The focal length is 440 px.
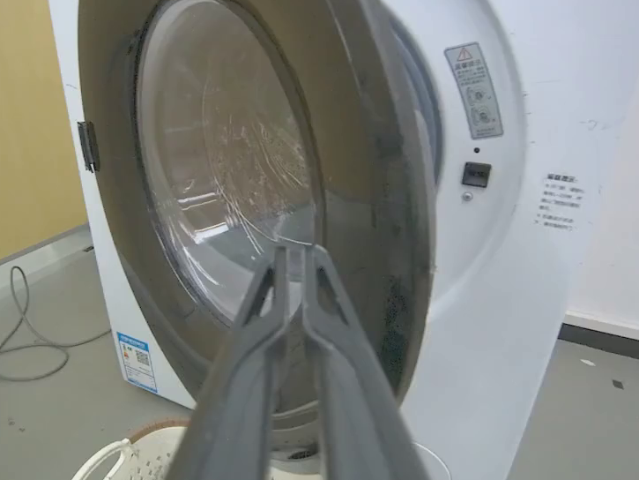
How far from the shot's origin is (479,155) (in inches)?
15.56

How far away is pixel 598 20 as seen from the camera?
1.028 ft

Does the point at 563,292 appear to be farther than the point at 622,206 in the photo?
No

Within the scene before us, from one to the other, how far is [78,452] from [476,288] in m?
0.649

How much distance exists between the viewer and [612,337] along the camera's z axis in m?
0.904

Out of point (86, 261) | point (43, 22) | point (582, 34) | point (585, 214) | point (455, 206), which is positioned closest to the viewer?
point (582, 34)

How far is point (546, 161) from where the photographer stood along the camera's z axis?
1.180 ft

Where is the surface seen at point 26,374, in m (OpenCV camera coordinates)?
(-0.573, 0.264, 0.799)

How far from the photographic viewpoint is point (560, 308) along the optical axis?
0.405m

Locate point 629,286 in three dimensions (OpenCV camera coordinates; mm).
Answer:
(592, 89, 857)

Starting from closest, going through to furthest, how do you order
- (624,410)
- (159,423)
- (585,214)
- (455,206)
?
(585,214) < (455,206) < (159,423) < (624,410)

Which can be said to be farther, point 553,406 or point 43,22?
point 43,22

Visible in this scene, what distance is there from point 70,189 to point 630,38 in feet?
4.119

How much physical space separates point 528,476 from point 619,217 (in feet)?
1.596

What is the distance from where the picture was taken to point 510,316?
42.6cm

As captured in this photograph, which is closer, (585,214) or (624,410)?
(585,214)

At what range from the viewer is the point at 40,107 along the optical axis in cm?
103.4

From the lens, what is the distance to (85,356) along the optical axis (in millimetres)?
856

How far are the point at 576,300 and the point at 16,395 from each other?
1104 millimetres

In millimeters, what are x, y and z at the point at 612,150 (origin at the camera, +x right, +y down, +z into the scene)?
(222, -68, 340)

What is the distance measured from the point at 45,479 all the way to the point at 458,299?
647 mm

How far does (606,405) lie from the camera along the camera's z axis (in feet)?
2.619
